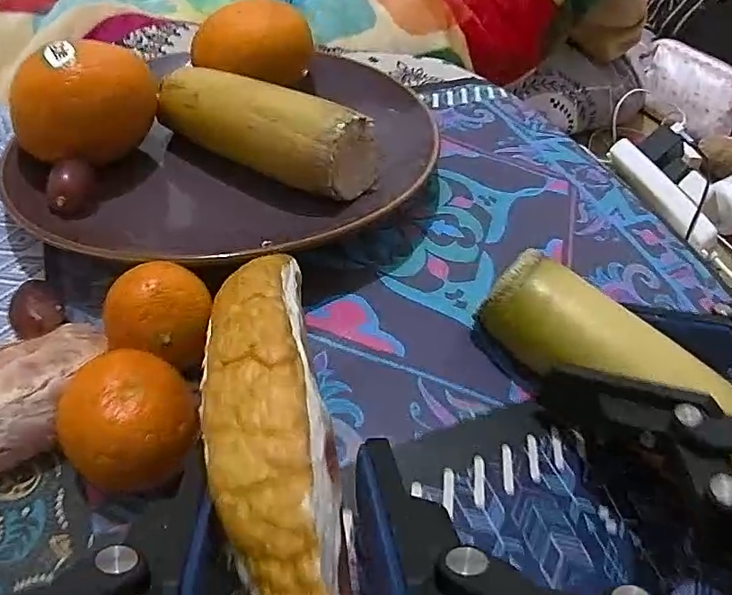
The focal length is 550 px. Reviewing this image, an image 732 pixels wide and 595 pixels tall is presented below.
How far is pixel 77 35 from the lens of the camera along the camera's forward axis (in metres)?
0.369

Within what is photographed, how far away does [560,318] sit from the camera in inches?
6.27

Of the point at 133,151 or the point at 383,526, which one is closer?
the point at 383,526

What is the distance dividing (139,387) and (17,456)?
4.5cm

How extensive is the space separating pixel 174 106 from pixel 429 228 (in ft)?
0.397

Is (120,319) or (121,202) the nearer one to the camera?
(120,319)

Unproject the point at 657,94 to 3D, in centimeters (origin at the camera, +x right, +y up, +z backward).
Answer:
(50.9, 34.4, -80.8)

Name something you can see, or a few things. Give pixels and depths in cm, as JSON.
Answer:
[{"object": "small dark fruit", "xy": [71, 182], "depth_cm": 18.3}, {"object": "pomelo wedge", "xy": [268, 456], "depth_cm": 9.1}, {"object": "brown plate", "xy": [203, 202], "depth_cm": 21.0}]

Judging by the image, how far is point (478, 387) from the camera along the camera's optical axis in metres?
0.168

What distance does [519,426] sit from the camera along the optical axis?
0.159 m

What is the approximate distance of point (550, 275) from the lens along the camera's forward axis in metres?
0.166

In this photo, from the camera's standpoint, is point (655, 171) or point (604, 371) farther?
point (655, 171)

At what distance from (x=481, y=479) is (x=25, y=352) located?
134mm

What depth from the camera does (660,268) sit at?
0.733 ft

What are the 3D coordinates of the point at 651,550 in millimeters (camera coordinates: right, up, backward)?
(85, -70, -131)

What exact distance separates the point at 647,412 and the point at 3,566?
0.172 m

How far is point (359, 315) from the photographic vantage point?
18.2 centimetres

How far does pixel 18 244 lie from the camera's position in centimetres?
18.9
